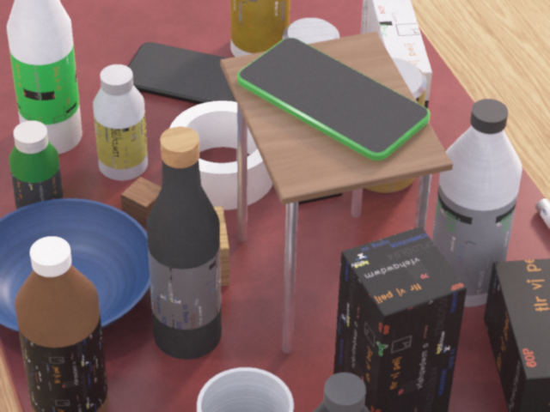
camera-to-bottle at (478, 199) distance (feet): 4.1
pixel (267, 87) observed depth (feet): 4.1
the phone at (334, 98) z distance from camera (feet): 4.0
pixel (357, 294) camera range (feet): 3.7
